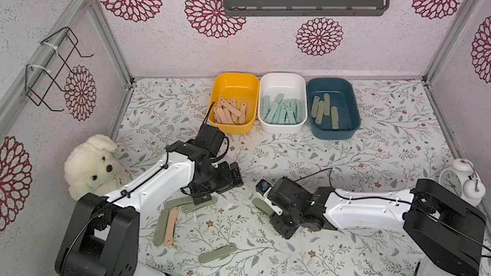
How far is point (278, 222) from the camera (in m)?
0.786
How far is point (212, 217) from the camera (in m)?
0.898
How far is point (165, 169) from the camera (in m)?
0.570
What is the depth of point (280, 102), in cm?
115.5
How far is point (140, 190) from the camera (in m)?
0.505
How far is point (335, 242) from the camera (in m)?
0.852
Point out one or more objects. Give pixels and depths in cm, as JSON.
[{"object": "white plastic storage box", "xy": [292, 86], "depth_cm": 117.0}]
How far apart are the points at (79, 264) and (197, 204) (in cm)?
39.0
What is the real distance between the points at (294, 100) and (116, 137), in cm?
62.4
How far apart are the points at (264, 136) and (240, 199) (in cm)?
23.3
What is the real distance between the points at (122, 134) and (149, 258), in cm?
43.1
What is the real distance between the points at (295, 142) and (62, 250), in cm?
72.3
